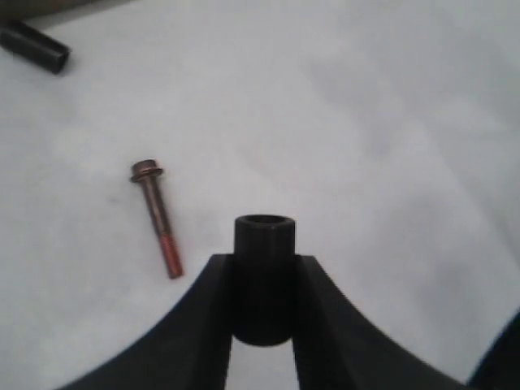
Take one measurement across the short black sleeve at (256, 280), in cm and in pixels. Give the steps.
True size ~ 1.7 cm
Endpoints: (232, 280), (296, 280)
Size in pixels = 296 - 232 = 64 px
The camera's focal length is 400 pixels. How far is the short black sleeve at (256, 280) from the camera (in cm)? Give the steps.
Distance from the camera = focal length * true size / size in pixels = 400 * 1.7 / 64 = 10.6 cm
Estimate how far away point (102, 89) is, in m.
0.25
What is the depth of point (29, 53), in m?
0.23
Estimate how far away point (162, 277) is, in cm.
23.1
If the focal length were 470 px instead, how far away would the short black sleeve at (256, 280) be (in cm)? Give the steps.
Distance from the camera = focal length * true size / size in pixels = 470 * 1.7 / 64 = 12.5 cm
